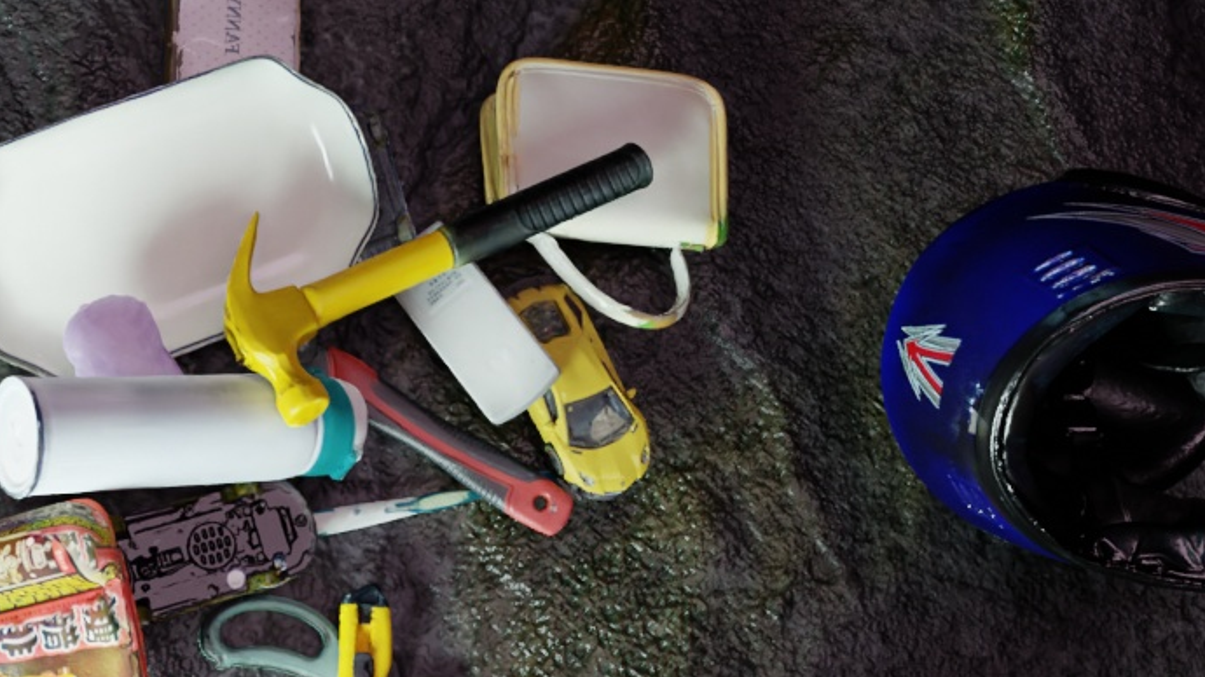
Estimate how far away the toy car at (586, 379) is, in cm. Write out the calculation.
Edges: (520, 290), (626, 491)
Real size ≈ 14.9 cm
Size in the image = √((626 − 520)² + (491 − 290)²) = 227 px
Focal length ≈ 1600 px
Depth = focal length × real size / size in the image = 1600 × 14.9 / 227 = 105.0 cm
